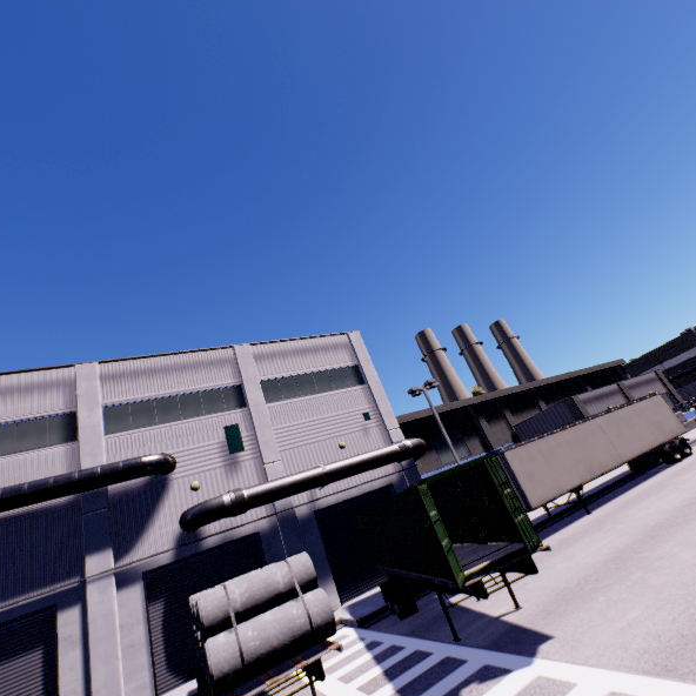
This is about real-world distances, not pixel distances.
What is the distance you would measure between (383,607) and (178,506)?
10.3m

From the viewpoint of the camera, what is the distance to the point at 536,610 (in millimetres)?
9212

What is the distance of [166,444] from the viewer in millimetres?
18957

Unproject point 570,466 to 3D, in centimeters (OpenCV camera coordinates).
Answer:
(1103, 593, 1868)

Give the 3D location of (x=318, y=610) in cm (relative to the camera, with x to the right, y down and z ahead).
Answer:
(-60, 518, 734)

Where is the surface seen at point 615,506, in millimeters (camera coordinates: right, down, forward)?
(12278, 7340, 17320)

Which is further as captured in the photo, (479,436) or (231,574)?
(479,436)

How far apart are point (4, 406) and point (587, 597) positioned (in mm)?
23392

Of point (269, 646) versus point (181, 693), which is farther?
point (181, 693)

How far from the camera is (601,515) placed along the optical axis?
54.4 feet

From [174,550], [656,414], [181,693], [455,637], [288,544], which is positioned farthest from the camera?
[656,414]

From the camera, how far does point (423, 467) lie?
35.4 metres

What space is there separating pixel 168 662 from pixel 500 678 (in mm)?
14524

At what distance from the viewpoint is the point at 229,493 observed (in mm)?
17481

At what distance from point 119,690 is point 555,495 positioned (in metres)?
19.3

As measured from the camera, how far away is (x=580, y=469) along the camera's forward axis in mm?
18775

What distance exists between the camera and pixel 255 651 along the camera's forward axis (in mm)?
6666

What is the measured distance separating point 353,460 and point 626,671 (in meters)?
15.4

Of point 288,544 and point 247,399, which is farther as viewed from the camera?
point 247,399

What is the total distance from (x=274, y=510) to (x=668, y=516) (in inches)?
632

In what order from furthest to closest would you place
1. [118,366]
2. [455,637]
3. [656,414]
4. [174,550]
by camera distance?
[656,414] → [118,366] → [174,550] → [455,637]

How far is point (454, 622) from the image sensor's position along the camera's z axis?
35.0 ft

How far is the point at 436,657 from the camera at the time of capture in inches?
347
